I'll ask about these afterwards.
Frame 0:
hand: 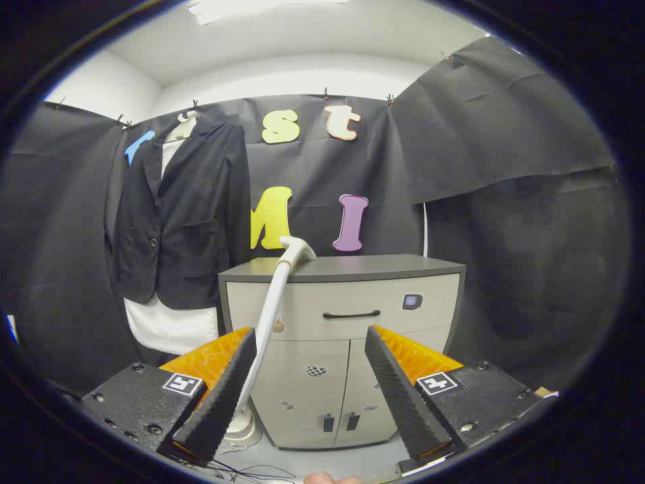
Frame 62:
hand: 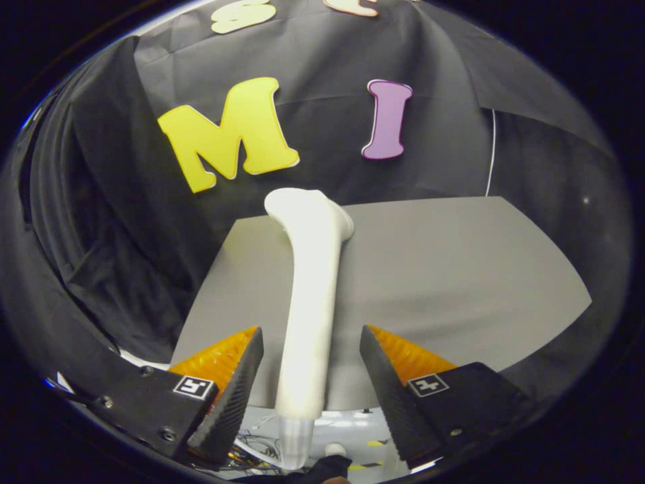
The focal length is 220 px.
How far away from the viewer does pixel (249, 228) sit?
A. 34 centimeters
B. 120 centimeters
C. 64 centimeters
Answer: A. 34 centimeters
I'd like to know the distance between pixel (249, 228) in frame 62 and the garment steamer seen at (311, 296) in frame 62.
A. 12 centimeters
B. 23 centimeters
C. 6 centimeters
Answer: B. 23 centimeters
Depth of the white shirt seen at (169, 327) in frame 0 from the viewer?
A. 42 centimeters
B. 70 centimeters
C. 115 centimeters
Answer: A. 42 centimeters
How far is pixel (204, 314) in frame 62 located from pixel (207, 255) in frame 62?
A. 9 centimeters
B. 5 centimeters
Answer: A. 9 centimeters
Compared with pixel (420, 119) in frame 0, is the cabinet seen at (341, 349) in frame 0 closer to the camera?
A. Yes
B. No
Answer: A. Yes
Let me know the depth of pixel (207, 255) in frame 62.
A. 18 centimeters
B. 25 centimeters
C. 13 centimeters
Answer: B. 25 centimeters
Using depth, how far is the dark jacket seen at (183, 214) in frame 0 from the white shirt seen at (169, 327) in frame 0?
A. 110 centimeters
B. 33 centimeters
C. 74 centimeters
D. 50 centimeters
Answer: B. 33 centimeters
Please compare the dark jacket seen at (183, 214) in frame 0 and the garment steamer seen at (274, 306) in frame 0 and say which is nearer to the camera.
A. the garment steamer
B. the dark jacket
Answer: A. the garment steamer
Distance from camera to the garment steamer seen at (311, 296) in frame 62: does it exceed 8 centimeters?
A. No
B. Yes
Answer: B. Yes
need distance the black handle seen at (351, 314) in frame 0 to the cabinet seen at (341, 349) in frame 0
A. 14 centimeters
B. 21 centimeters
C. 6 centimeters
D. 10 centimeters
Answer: D. 10 centimeters
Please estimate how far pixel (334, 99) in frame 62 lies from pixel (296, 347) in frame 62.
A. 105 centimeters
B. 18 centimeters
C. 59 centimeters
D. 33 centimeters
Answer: C. 59 centimeters
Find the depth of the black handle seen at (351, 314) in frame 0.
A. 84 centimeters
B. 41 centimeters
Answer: B. 41 centimeters
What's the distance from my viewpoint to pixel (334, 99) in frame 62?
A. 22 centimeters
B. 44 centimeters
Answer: B. 44 centimeters
